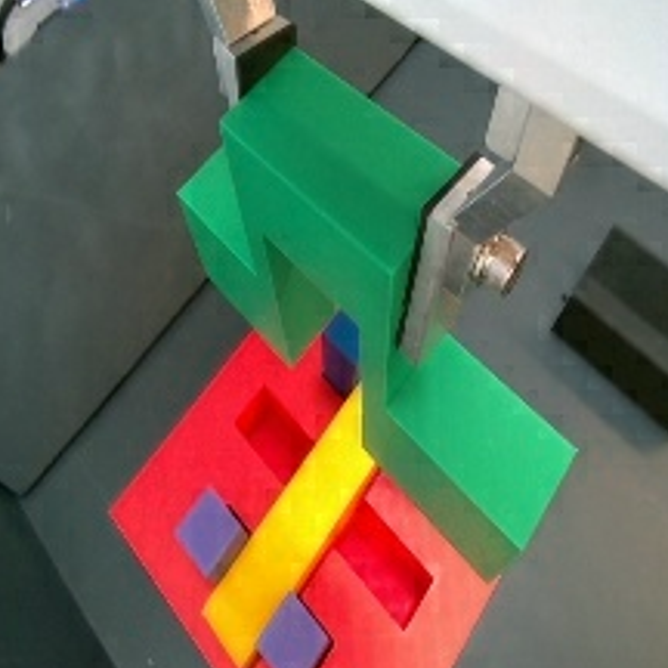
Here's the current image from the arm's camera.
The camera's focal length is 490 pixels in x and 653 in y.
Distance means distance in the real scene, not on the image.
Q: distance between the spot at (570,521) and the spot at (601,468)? 4.6 cm
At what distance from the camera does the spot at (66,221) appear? 39.7 cm
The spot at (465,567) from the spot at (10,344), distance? 37.7 cm
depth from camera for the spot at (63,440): 41.3 cm
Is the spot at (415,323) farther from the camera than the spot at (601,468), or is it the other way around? The spot at (601,468)
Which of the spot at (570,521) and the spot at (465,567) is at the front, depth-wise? The spot at (465,567)
